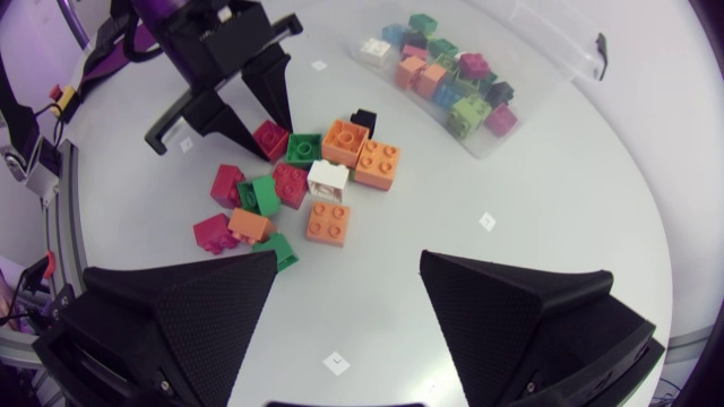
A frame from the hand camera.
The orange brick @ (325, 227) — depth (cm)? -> ~20.8 centimetres
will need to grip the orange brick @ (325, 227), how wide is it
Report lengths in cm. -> ~3.2 centimetres
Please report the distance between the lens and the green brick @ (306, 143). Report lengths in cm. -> ~23.8 centimetres
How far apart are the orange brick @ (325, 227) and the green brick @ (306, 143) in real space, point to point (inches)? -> ~3.3 inches
